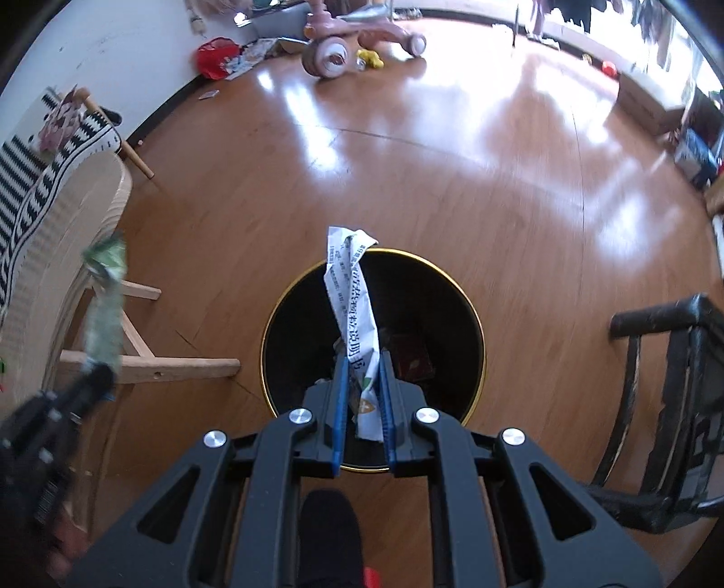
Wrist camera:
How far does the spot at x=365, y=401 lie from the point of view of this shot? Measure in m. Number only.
0.114
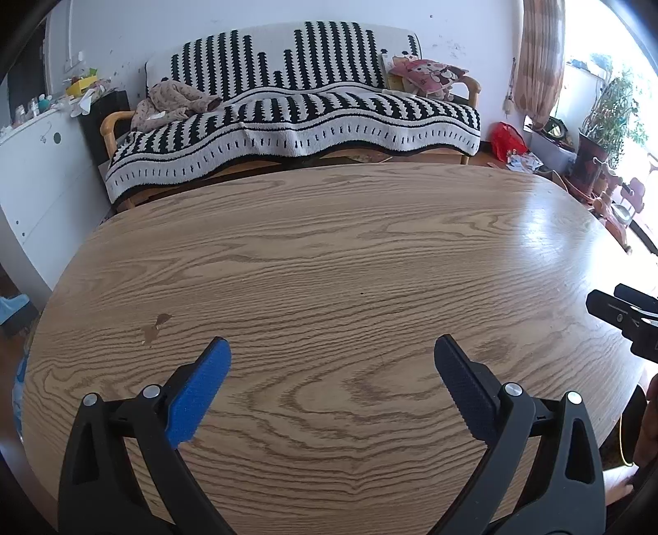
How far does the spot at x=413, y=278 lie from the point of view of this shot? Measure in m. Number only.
0.248
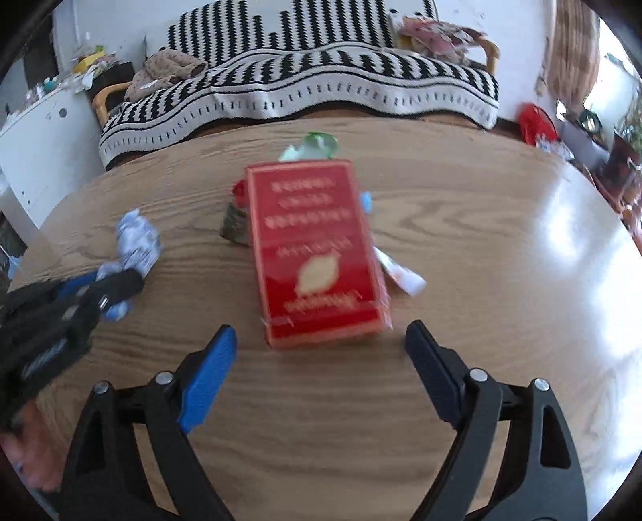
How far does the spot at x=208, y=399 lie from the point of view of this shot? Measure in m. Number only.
0.075
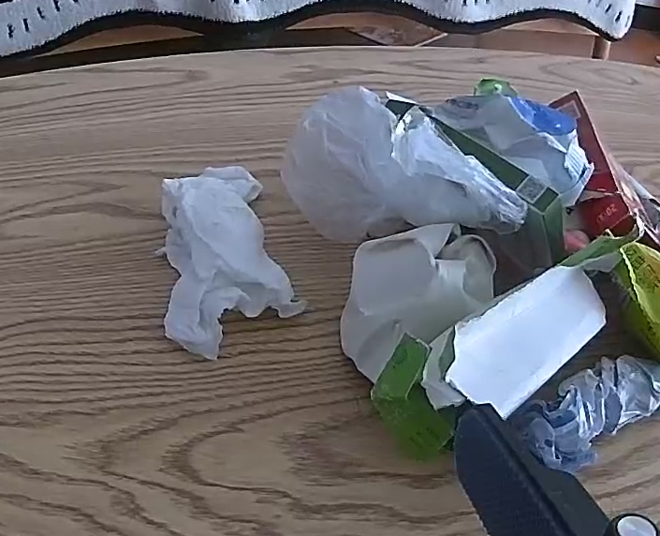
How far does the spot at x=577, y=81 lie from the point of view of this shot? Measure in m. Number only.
0.491
